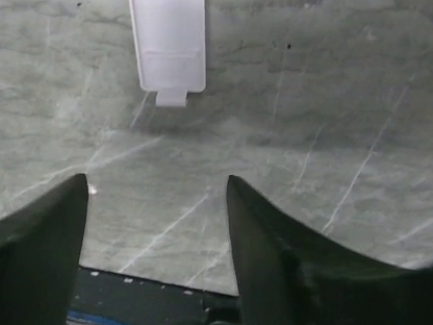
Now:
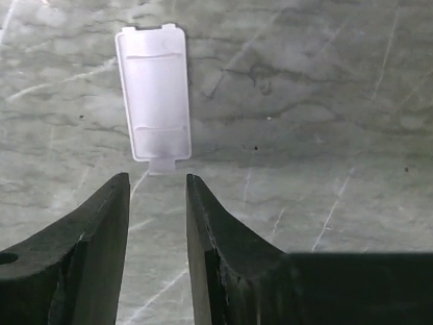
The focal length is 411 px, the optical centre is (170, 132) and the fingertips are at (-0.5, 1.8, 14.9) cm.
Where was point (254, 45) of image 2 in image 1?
out of view
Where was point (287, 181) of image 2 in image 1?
[328, 91]
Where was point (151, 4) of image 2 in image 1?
out of view
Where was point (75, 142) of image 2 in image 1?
[74, 37]
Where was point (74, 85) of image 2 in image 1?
out of view
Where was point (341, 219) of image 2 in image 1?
[393, 141]
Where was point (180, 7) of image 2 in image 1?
out of view
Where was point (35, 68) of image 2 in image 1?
out of view
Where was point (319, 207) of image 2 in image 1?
[365, 126]
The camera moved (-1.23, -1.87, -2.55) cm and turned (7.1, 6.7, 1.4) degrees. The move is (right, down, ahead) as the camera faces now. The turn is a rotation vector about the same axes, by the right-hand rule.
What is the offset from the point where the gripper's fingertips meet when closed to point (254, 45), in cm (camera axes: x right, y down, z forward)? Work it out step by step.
Match in image 1: out of view, so can't triangulate
Depth by eye ≈ 14.4 cm
Right of the camera = (x − centre x) × depth / focal length = (254 − 170) × 14.4 / 411 = 2.9 cm
Down from the camera = (y − centre y) × depth / focal length = (45 − 132) × 14.4 / 411 = -3.0 cm
Offset = (right, down, depth) − fingertips = (2.9, -3.0, 14.4) − (-0.5, 1.8, 14.9) = (3.4, -4.8, -0.5) cm
Is that point where the fingertips would close? no
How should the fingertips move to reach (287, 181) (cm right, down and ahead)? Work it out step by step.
Match in image 1: (328, 91)
Lens distortion: small
With the camera's turn undone = (328, 91) rotated by (-7.1, -6.7, -1.4) degrees = (274, 140)
Shift in y = 140 − 181 = -41 px
Pixels from centre = 140 − 132 = 8 px
Depth = (focal length × move down − pixels from centre × move ahead) / shift = (411 × (-1.87) − 8 × (-2.55)) / (-41) = (-768.57 − (-20.4)) / (-41) = -748.17 / (-41) = 18.2 cm
Right of the camera = (x − centre x) × depth / focal length = (287 − 170) × 18.2 / 411 = 5.2 cm
Down from the camera = (y − centre y) × depth / focal length = (181 − 132) × 18.2 / 411 = 2.2 cm
Offset = (right, down, depth) − fingertips = (5.2, 2.2, 18.2) − (-0.5, 1.8, 14.9) = (5.7, 0.4, 3.3) cm
Is that point where the fingertips would close? no
